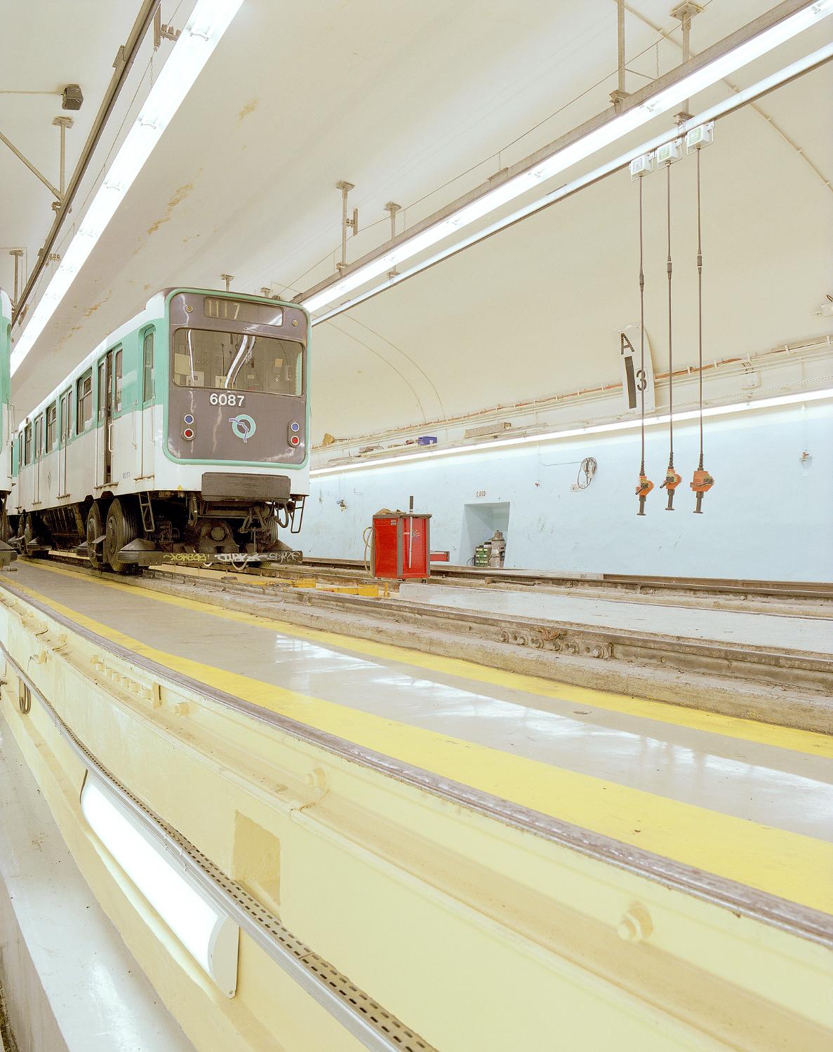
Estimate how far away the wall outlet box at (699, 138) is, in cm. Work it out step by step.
Edges: (712, 123), (688, 152)
Physical size ≈ 27.0 cm
Apparent size = √((712 − 688)² + (152 − 123)²) = 38 px
Focal length ≈ 710 px
Distance from the camera = focal length × physical size / apparent size = 710 × 27.0 / 38 = 504.5 cm
